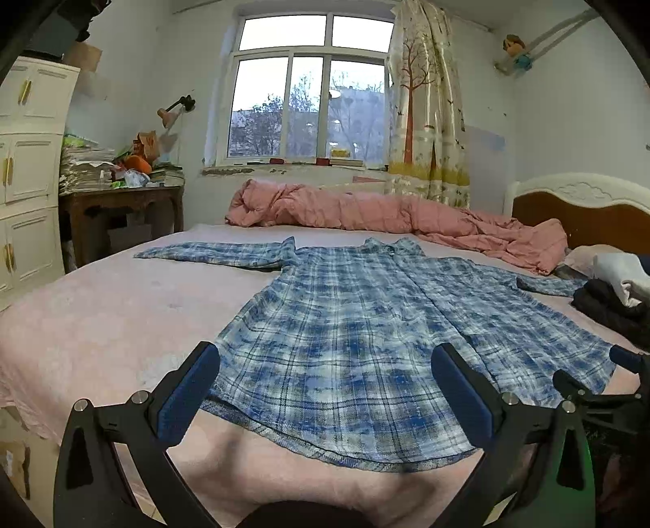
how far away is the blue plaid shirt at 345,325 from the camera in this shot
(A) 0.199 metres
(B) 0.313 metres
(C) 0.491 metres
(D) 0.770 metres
(B)
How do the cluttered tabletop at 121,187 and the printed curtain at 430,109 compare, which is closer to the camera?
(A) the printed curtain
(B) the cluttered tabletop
(B)
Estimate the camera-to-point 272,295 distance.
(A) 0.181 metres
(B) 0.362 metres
(B)
